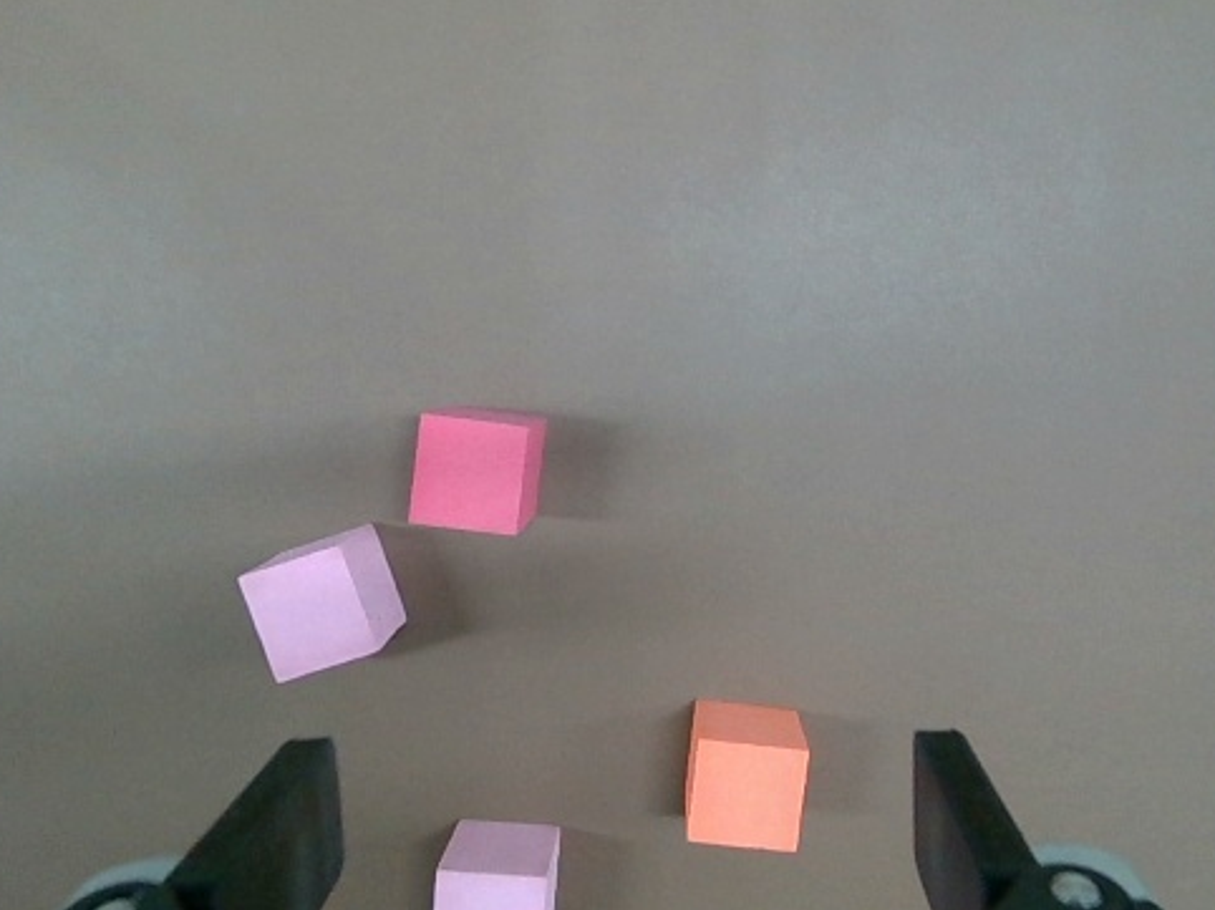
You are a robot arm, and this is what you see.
In three-dimensional space, how far apart are the pink cube located at (326,603) and the orange block located at (747,752)? Report lengths in inches. Answer: 9.6 inches
would the pink cube located at (326,603) be more than 5 inches across
(yes/no) Answer: No
How wide is the orange block located at (747,752), so I know how far to open the claw? Report lengths in inches. Answer: 2.5 inches
